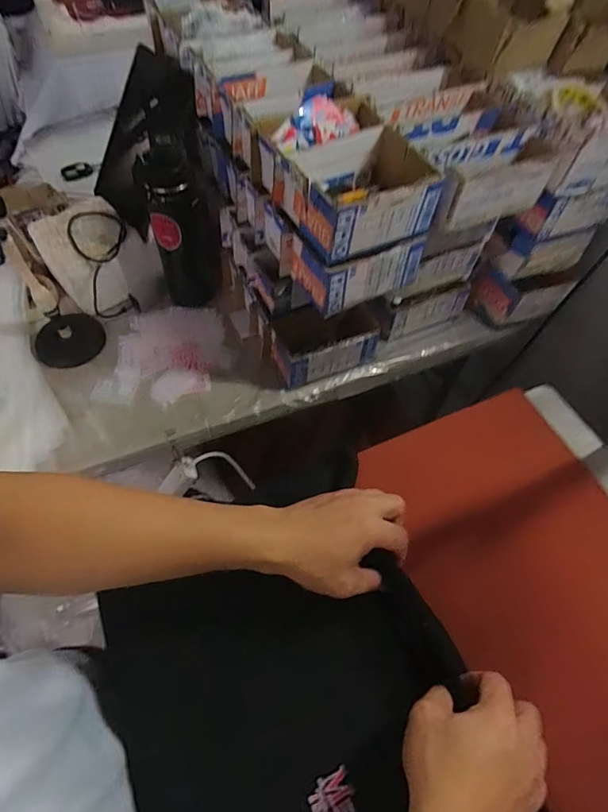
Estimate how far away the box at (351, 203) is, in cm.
57.8
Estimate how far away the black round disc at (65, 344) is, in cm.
79.2
